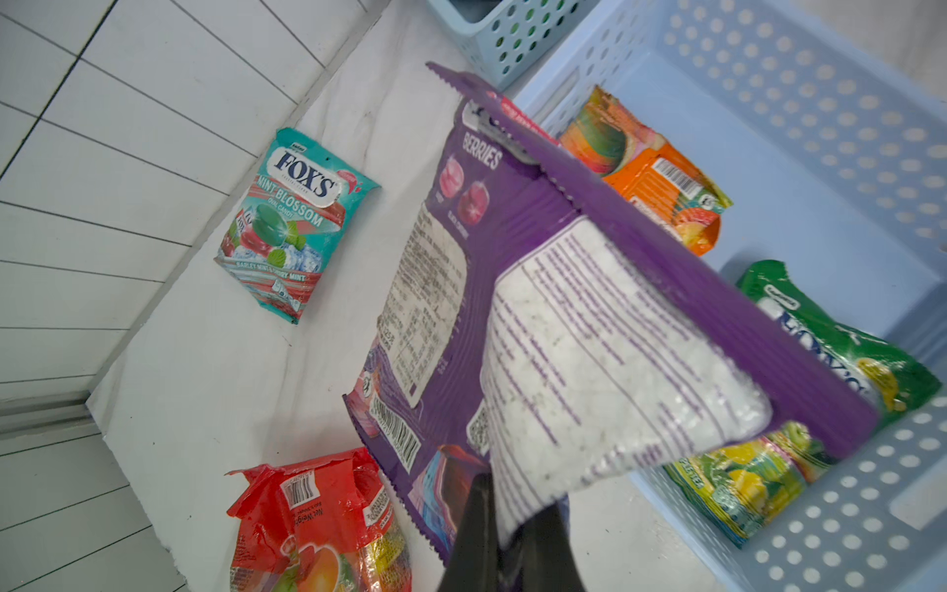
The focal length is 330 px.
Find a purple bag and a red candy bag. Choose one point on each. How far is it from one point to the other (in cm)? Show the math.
Purple bag: at (554, 309), depth ≈ 6.9 cm
Red candy bag: at (320, 539), depth ≈ 26.7 cm
Gap in the image plane ≈ 23.4 cm
Depth gap = 26.7 - 6.9 = 19.8 cm
Straight-line distance = sqrt(gap in the image plane^2 + depth gap^2) = sqrt(23.4^2 + 19.8^2) = 30.7 cm
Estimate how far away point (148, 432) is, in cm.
37.7
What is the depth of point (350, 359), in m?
0.327
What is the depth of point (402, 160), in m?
0.330
